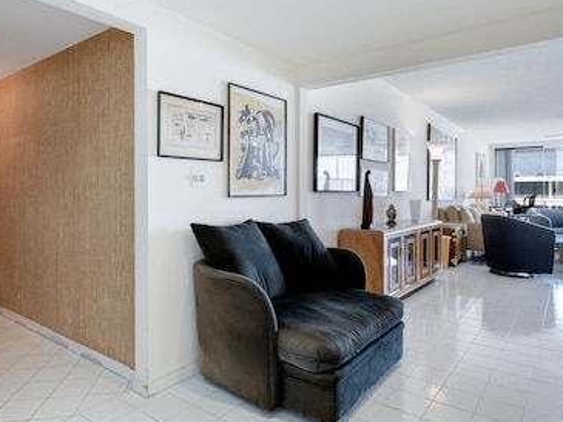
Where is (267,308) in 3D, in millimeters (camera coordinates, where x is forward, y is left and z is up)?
(2048, 74, -503)

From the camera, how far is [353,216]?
4.25m

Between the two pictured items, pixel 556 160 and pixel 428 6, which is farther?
pixel 556 160

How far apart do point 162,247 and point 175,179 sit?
1.37ft

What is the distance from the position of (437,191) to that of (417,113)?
1.35 m

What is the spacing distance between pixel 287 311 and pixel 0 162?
312 cm

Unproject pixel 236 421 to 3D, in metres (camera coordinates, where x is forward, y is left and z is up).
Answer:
(2.05, 0.23, -1.08)

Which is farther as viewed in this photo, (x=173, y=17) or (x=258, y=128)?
(x=258, y=128)

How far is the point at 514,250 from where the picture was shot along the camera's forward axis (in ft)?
16.9

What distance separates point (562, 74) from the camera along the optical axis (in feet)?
14.3

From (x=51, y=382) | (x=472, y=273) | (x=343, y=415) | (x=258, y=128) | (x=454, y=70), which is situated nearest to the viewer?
(x=343, y=415)

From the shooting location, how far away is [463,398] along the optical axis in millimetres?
2247

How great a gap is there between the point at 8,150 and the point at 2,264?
105cm

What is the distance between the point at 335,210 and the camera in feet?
12.9

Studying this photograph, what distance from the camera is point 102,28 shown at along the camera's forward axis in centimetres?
251

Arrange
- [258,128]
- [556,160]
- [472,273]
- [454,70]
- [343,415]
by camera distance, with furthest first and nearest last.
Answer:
[556,160] > [472,273] > [454,70] > [258,128] > [343,415]

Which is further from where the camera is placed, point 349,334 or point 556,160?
point 556,160

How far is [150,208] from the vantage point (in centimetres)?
226

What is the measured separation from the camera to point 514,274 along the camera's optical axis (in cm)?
526

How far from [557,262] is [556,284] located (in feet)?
5.67

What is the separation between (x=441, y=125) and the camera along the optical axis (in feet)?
22.8

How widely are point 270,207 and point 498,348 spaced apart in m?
1.98

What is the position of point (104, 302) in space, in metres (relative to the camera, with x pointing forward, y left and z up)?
(2.60, 1.18, -0.60)
